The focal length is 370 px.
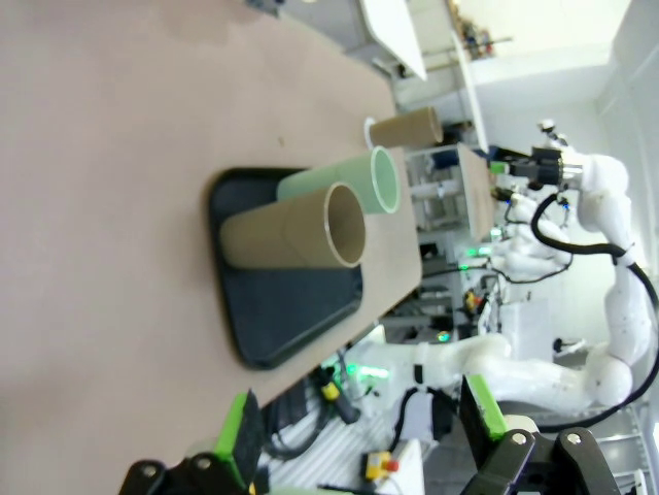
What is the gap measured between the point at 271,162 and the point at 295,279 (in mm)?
175

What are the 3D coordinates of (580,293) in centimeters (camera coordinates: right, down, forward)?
(288.6, 45.7, 366.9)

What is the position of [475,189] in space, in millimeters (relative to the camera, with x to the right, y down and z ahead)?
(903, -402, 2212)

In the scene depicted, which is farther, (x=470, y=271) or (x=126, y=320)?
(x=470, y=271)

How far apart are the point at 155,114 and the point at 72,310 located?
0.23m

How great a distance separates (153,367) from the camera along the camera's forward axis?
0.34 meters

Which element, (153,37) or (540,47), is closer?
(153,37)

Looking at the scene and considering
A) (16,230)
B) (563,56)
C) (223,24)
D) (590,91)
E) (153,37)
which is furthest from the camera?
(590,91)

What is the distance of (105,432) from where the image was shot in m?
0.28

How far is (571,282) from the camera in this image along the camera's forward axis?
368.0cm

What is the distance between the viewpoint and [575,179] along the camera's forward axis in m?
0.67

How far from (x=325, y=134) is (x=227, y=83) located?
250 mm

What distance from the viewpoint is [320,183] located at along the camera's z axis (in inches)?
19.38

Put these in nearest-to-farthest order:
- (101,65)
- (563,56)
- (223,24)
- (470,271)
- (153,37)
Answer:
(101,65) < (153,37) < (223,24) < (470,271) < (563,56)

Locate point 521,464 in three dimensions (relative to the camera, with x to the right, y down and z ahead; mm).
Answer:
(45, 49, 70)

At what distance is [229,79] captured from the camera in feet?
1.52

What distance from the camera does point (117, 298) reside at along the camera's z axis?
1.035 feet

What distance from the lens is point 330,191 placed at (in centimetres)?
35.4

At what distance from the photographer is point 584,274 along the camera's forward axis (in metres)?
3.61

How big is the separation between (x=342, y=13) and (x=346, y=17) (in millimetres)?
30

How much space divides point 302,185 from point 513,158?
0.48m

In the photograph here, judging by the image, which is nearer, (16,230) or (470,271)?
(16,230)

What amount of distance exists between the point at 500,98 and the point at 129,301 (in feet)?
14.21
